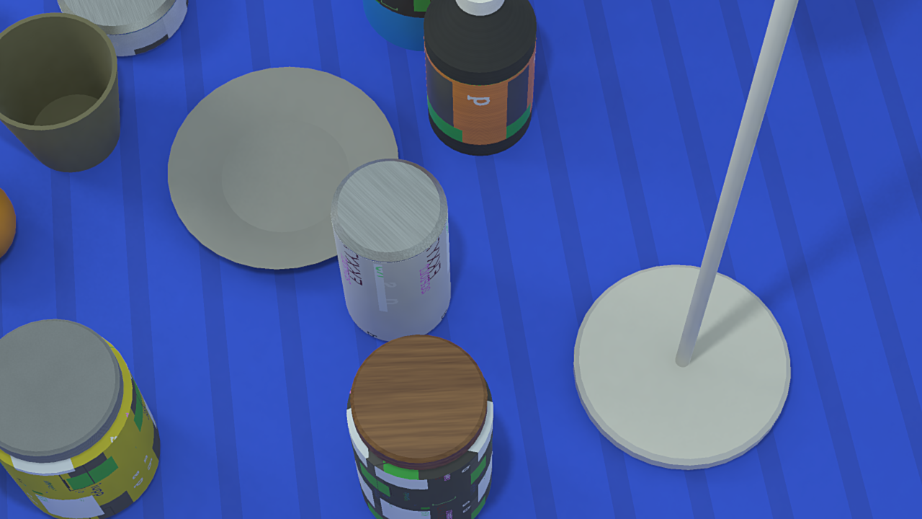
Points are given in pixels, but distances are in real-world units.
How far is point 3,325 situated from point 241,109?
8.11 inches

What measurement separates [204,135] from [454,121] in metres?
0.17

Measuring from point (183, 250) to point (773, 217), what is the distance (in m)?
0.38

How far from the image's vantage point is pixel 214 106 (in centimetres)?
108.6

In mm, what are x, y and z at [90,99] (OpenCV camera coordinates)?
(-247, -106, 1103)

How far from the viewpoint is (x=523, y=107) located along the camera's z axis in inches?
41.63

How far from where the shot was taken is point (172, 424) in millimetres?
1007

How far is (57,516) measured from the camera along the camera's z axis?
38.22 inches

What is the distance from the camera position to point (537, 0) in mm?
1139

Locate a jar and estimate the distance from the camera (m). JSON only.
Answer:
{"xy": [73, 422], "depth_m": 0.885}

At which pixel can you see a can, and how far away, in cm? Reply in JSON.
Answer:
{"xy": [392, 248], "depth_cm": 92.1}

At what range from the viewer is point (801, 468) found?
0.99 metres

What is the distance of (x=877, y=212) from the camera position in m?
1.06

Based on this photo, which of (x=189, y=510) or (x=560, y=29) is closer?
(x=189, y=510)

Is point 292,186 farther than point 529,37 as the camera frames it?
Yes

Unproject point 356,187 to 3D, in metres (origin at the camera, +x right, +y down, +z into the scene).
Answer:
(-0.059, -0.041, 0.938)

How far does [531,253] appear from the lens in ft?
3.46

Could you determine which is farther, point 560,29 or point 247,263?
point 560,29

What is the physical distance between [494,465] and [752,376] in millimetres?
165
